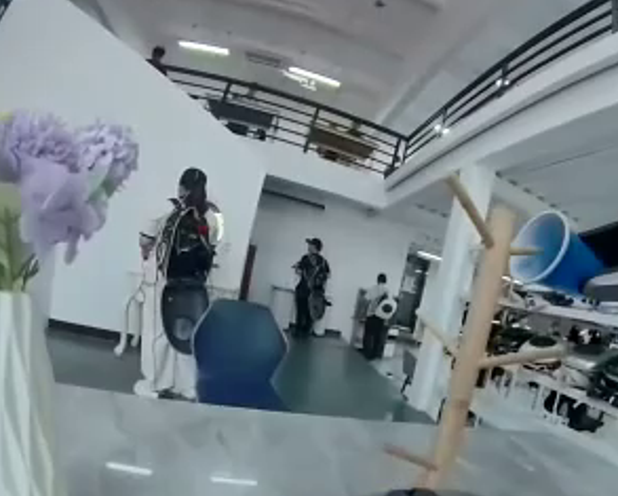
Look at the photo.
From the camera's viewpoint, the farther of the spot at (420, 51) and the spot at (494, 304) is the spot at (420, 51).
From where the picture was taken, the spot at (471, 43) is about 4.2 meters away.
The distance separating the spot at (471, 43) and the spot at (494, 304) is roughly 5.6 meters.
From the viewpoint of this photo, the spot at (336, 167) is 5.0 meters away.
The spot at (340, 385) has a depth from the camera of 3.1 meters.
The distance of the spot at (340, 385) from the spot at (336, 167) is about 3.3 meters.
